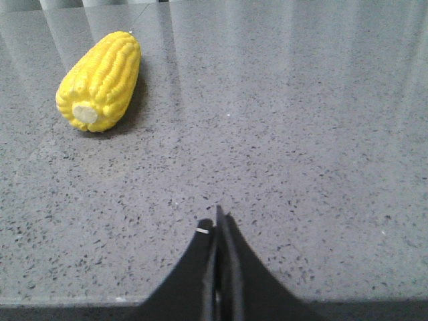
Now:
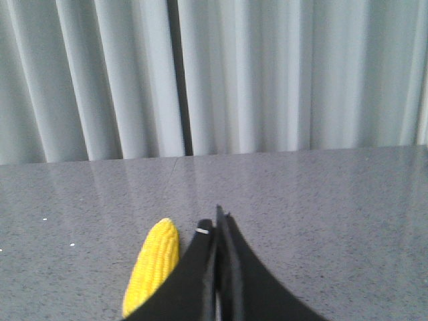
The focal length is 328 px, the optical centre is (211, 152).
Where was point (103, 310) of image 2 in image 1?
[40, 119]
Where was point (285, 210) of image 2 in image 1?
[277, 36]
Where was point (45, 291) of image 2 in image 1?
out of view
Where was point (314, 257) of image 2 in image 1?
[311, 69]
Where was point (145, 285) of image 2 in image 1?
[86, 71]
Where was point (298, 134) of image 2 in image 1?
out of view
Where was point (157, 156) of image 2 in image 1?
[124, 3]
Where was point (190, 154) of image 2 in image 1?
[165, 1]
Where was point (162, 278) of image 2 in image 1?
[110, 68]
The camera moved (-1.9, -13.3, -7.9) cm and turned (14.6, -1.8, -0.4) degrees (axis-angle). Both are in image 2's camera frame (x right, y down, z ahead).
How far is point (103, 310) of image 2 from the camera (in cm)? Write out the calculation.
Match in image 1: (40, 119)
Lens distortion: small
Corrected for the turn = (40, 119) rotated by (-14.6, 1.8, 0.4) degrees = (52, 202)
Shift in y = 202 - 310 = -108 px
Pixels from centre = 202 - 152 = 50 px
Depth = (focal length * move down - pixels from centre * move ahead) / shift = (328 * (-13.3) - 50 * (-7.9)) / (-108) = (-4362.4 - (-395)) / (-108) = -3967.4 / (-108) = 36.7 cm
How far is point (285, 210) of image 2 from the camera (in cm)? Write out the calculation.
Match in image 1: (277, 36)
Lens distortion: small
Corrected for the turn = (277, 36) rotated by (-14.6, 1.8, 0.4) degrees = (284, 124)
Shift in y = 124 - 210 = -86 px
Pixels from centre = 124 - 152 = -28 px
Depth = (focal length * move down - pixels from centre * move ahead) / shift = (328 * (-13.3) - (-28) * (-7.9)) / (-86) = (-4362.4 - 221.2) / (-86) = -4583.6 / (-86) = 53.3 cm
